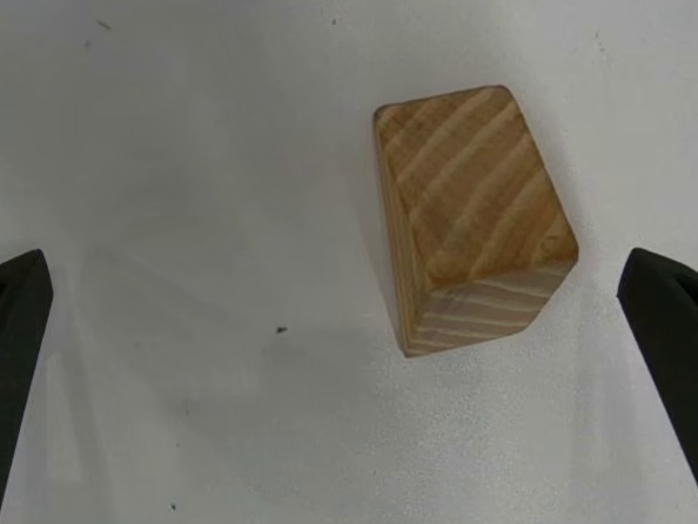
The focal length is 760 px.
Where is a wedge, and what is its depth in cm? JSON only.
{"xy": [475, 215], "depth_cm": 12.3}
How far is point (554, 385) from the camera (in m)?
0.16
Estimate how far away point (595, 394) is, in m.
0.16
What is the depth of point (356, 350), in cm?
14.8
